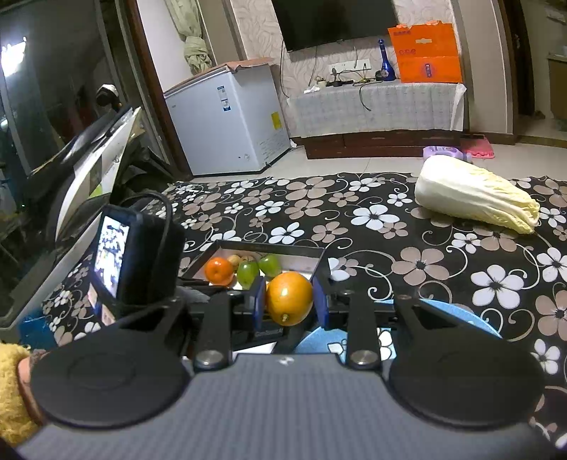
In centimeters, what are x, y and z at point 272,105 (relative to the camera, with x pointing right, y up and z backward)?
(-12.8, 93.7, -205.9)

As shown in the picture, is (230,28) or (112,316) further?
(230,28)

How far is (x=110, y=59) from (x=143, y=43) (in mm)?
359

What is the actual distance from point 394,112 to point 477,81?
0.78 m

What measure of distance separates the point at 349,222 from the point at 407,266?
133 mm

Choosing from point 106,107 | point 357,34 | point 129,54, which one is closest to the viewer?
point 106,107

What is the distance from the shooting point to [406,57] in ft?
4.10

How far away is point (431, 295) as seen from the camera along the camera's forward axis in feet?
0.81

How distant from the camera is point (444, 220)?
0.34 metres

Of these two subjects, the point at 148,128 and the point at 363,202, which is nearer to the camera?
the point at 363,202

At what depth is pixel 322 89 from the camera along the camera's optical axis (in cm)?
173.7

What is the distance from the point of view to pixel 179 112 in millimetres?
1991

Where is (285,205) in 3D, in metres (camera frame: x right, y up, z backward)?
(-0.004, 0.025, -0.508)

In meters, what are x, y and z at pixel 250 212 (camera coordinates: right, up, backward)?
(-0.073, 0.010, -0.518)

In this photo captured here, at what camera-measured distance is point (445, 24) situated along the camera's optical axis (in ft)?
3.12

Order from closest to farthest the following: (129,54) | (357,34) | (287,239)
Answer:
(287,239) → (357,34) → (129,54)

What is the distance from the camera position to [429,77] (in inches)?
49.51

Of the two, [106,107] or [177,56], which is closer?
[106,107]

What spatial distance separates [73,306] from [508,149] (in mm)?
2402

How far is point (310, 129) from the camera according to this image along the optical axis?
1.84 meters

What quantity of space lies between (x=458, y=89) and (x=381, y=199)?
1.32 m

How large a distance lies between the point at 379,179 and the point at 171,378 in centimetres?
50.4

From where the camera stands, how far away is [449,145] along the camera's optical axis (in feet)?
4.62
